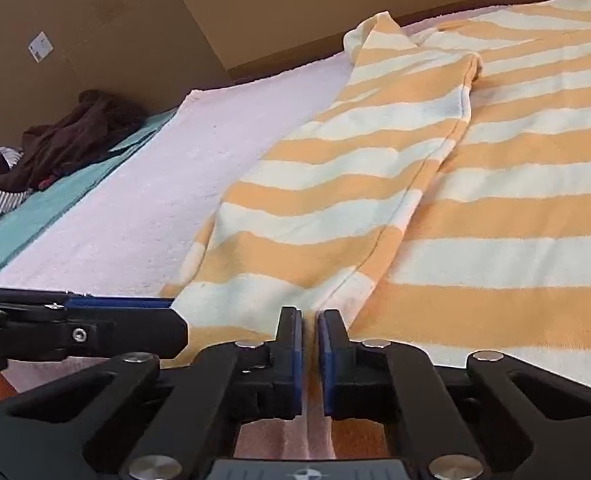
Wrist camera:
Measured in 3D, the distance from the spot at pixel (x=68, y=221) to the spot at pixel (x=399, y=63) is 33.0 cm.
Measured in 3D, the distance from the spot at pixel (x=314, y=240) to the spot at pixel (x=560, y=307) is 10.0 cm.
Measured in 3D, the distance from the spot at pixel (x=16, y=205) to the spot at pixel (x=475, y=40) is 69.2 cm.
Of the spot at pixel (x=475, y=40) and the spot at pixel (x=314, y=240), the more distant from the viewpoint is the spot at pixel (x=475, y=40).
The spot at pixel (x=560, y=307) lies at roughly 13.2 cm from the camera.
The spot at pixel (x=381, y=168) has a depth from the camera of 23.7 cm.
